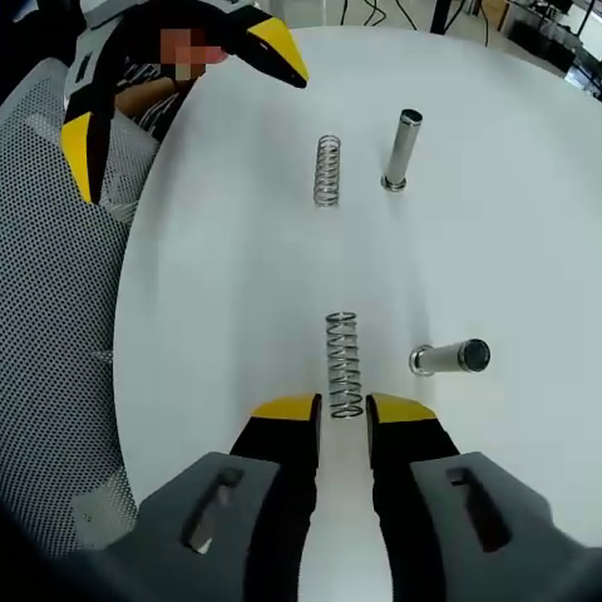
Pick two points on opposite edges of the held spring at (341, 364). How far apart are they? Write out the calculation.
Real span ≈ 1.6 cm
Opposite edges: (328, 366), (359, 363)
Span in the image = √((359 - 328)² + (366 - 363)²) = 31 px
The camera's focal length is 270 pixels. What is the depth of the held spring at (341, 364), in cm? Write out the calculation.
Distance from the camera = focal length × real span / span in the image = 270 × 1.6 / 31 = 13.9 cm
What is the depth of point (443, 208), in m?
0.165
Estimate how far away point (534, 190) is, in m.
0.181
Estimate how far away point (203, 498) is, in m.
0.043
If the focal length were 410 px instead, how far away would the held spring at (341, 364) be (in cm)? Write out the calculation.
Distance from the camera = focal length × real span / span in the image = 410 × 1.6 / 31 = 21.2 cm
